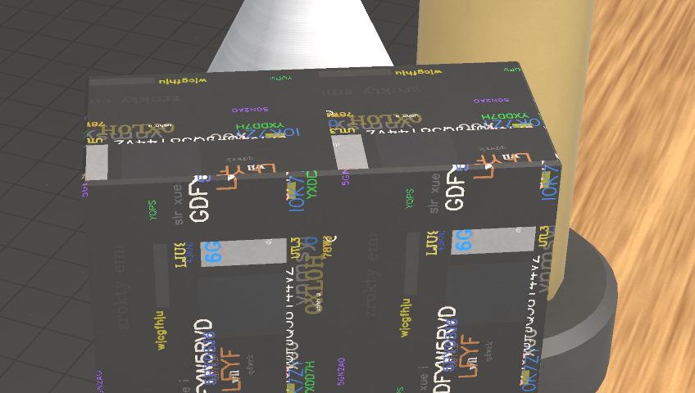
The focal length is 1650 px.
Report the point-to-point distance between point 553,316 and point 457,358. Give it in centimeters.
15.7
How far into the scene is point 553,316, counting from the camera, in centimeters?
51.1
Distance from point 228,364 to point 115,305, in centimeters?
2.9
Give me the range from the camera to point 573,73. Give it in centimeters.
47.3
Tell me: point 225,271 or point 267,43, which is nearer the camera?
point 225,271
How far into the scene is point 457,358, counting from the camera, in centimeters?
35.9
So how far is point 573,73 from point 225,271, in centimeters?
16.9
